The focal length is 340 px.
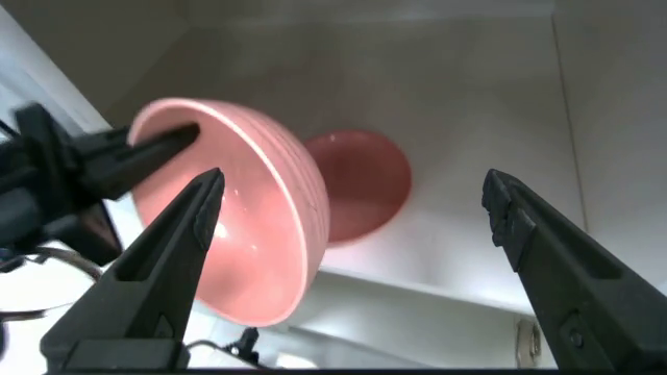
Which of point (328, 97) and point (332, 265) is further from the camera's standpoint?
point (328, 97)

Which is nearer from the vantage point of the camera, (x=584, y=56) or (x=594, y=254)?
(x=594, y=254)

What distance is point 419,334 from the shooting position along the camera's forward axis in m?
0.53

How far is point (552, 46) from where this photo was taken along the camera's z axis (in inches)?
16.88

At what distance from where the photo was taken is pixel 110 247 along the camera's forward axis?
0.721 feet

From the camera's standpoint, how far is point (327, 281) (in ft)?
2.01

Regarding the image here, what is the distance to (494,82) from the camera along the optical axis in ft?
1.36

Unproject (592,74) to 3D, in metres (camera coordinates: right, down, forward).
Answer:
(0.267, -0.122, 0.355)

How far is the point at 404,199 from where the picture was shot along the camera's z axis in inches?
13.02

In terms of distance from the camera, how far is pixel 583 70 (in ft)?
1.22

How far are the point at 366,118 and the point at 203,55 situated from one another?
347 mm

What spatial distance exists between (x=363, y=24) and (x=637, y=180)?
416 millimetres

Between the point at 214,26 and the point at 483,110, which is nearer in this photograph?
the point at 483,110

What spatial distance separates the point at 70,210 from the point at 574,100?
0.46m

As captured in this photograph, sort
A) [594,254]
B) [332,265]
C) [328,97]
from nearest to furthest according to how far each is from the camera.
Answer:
[594,254]
[332,265]
[328,97]

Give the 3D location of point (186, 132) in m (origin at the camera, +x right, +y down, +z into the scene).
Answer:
(-0.099, -0.038, 0.224)

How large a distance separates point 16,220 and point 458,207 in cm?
33.0

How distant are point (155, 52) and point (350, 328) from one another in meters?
0.62

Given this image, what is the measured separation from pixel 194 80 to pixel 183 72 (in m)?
0.04

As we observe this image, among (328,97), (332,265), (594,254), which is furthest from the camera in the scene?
(328,97)

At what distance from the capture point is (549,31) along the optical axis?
1.472 ft

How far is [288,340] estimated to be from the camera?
681 mm

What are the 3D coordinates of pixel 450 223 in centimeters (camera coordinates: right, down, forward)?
(10.8, 3.1, 32.3)
